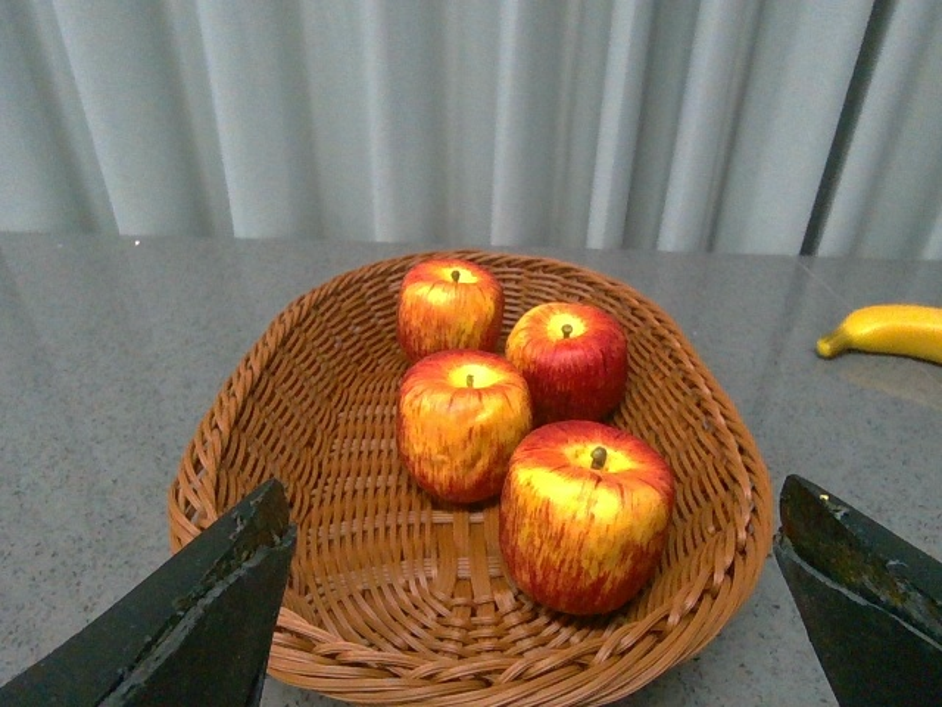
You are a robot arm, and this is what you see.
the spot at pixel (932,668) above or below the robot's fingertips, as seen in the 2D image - below
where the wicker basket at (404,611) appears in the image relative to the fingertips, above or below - below
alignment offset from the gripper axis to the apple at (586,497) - 3 centimetres to the right, then 7 centimetres down
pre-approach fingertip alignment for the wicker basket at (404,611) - 4 centimetres to the left, then 14 centimetres down
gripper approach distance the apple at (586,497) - 7 centimetres
